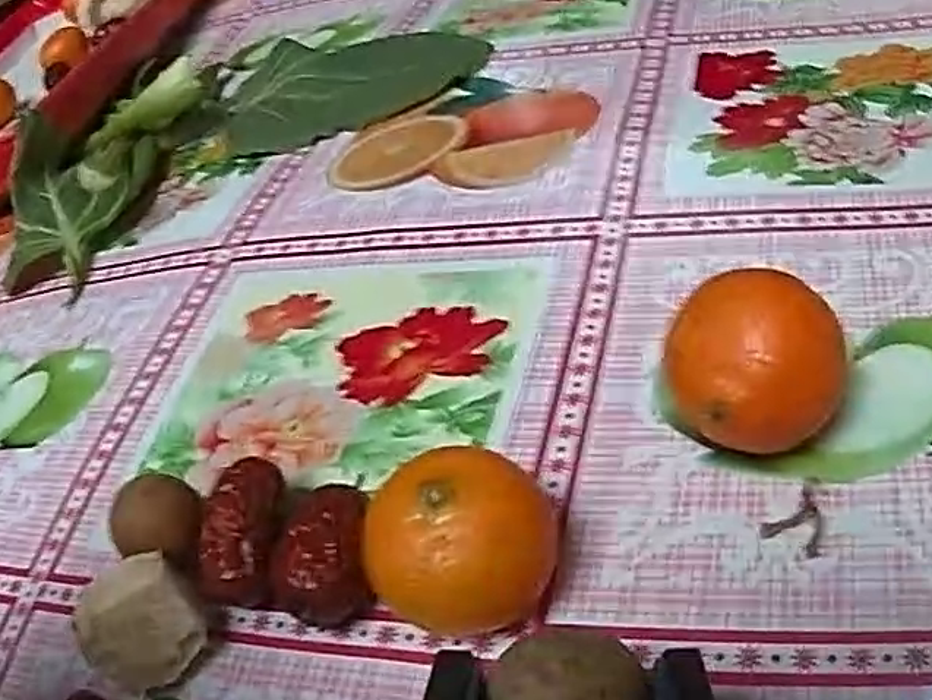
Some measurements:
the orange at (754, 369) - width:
3.3 centimetres
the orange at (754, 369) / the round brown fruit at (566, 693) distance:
7.0 centimetres
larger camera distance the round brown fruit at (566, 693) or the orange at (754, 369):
the orange
